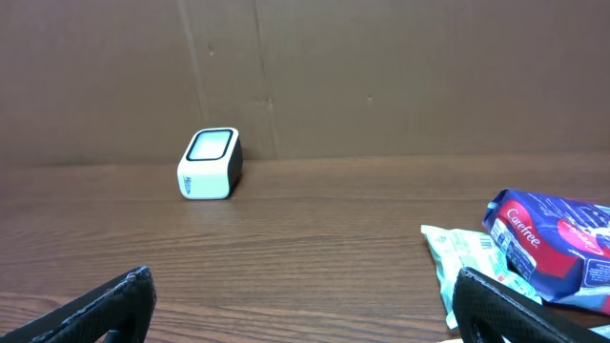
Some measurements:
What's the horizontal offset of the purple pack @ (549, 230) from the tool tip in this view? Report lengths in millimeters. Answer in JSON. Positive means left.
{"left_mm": -212}
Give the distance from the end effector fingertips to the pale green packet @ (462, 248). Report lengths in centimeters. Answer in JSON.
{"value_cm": 28.9}
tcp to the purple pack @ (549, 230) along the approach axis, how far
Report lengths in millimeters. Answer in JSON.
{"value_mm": 148}
